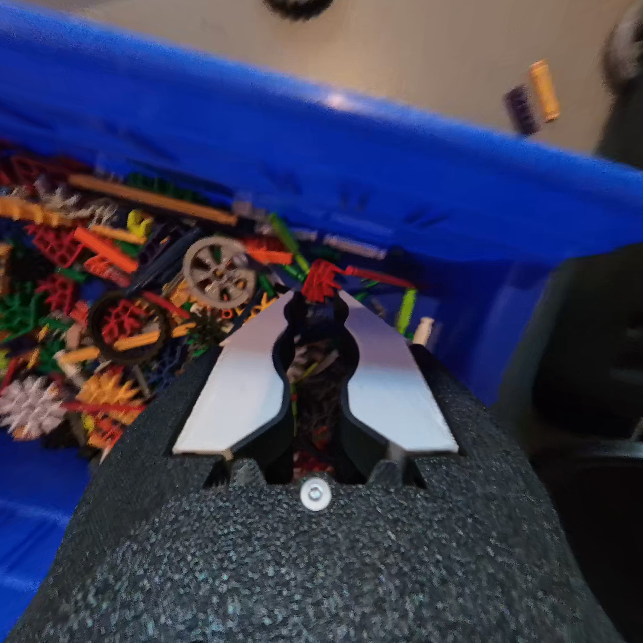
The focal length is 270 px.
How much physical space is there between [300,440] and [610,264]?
185mm

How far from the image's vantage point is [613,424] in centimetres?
15.9

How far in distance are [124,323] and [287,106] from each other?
16.3 centimetres

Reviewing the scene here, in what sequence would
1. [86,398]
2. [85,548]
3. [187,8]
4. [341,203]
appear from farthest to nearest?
[86,398] → [187,8] → [341,203] → [85,548]

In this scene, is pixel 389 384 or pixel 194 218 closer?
pixel 389 384

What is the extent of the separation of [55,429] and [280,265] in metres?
0.189

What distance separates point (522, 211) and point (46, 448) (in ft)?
0.925

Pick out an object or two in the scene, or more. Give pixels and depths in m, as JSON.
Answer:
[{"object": "blue bin", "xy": [347, 167], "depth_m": 0.067}, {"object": "grey wheel", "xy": [219, 272], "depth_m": 0.146}, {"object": "red rod", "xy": [379, 276], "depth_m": 0.145}, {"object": "red fan-shaped connector", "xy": [319, 281], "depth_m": 0.145}]

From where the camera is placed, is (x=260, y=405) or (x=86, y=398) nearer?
(x=260, y=405)

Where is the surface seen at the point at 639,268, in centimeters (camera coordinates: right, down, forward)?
(14.6, -2.5, 12.4)

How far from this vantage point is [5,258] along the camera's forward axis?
15.2cm

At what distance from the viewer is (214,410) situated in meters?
0.072

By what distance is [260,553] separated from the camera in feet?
0.144

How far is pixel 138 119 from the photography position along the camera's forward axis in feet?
0.231

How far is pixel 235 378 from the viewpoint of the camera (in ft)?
0.266

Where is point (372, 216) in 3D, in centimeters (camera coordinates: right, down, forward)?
(1.9, -3.9, 10.1)

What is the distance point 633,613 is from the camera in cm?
10.4

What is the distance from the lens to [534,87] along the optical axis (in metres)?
0.130
